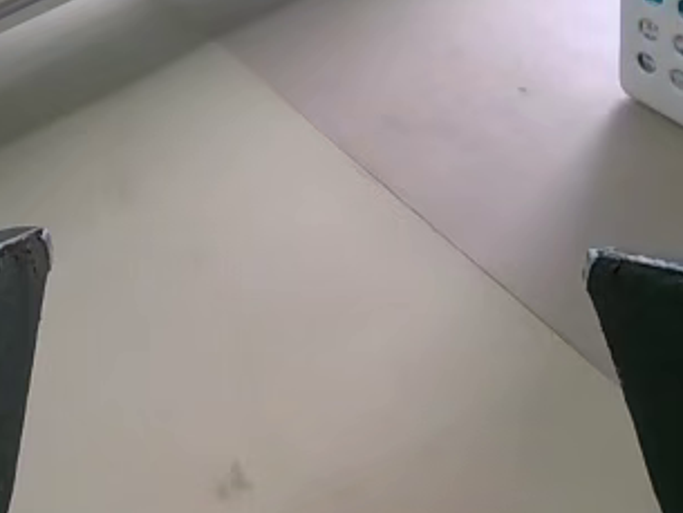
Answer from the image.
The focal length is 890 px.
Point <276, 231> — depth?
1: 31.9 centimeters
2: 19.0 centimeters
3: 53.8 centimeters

1

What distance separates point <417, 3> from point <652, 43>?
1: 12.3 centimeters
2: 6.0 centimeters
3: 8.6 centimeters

1

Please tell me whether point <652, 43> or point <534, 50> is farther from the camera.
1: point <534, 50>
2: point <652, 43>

1

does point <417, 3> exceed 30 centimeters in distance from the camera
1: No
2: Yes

2

